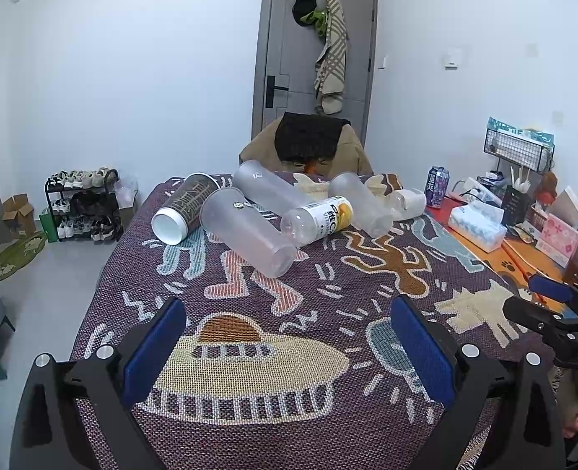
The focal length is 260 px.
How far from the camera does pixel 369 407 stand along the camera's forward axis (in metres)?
0.196

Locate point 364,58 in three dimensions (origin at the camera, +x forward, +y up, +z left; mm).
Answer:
(1592, 1351, -588)

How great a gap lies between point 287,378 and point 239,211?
9.42 inches

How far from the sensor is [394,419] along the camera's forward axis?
0.182m

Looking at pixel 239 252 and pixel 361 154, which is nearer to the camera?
pixel 239 252

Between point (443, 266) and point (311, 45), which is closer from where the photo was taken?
point (443, 266)

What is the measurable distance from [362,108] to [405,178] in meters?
0.726

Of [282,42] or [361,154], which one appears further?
[282,42]

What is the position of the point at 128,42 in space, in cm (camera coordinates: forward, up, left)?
(115.5, 133.6, 112.6)

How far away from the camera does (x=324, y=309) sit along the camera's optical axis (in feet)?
1.025

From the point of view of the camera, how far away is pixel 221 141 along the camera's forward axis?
1.725 meters

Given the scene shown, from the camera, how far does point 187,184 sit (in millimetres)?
437

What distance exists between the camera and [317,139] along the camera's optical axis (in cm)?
108.1

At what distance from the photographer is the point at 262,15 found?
1.298 m

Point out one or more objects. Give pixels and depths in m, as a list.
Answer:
- patterned woven cloth [329, 376]: 0.228 m

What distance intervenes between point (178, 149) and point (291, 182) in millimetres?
1397

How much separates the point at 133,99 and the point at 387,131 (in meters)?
1.826

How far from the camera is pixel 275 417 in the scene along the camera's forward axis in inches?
7.32
